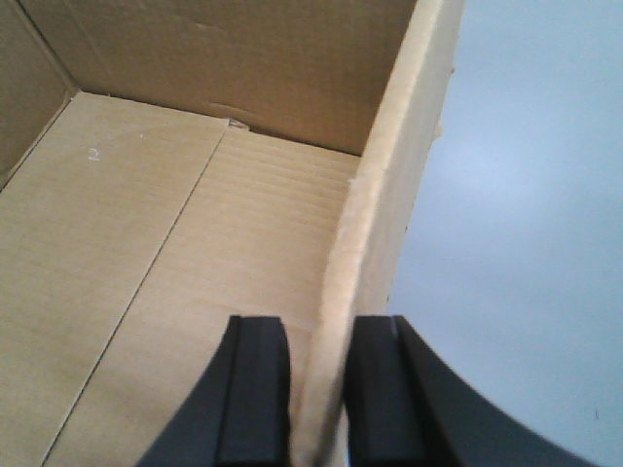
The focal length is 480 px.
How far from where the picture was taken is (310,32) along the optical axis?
0.262 meters

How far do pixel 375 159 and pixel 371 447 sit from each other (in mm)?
61

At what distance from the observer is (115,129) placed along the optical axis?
1.228 feet

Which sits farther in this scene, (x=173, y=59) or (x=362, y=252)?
(x=173, y=59)

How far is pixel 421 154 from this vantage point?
0.721ft

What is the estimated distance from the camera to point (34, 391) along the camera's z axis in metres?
0.284

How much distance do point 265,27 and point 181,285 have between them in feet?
0.539

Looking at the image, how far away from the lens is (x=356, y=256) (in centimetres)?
10.3

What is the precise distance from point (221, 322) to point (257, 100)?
0.491 feet

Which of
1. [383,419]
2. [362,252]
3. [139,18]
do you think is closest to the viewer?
[383,419]

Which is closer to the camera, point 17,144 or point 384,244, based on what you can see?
point 384,244

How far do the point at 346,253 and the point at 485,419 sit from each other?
0.043 meters

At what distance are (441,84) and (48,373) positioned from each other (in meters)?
0.272

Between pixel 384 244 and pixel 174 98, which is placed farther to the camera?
pixel 174 98

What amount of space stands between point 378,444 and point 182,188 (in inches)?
11.48

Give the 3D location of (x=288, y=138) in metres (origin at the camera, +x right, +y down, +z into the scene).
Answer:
(-0.017, -0.058, 0.355)

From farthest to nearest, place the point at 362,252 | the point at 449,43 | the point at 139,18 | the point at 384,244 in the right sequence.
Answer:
1. the point at 139,18
2. the point at 449,43
3. the point at 384,244
4. the point at 362,252

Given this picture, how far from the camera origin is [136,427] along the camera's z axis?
0.271 m

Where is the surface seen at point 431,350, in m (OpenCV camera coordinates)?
(0.023, 0.026, 0.094)

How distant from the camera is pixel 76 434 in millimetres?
271

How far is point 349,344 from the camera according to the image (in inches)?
3.84

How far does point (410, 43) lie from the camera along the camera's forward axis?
13.6cm

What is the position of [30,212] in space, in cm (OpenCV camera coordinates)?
(-20.0, -0.4, 34.6)
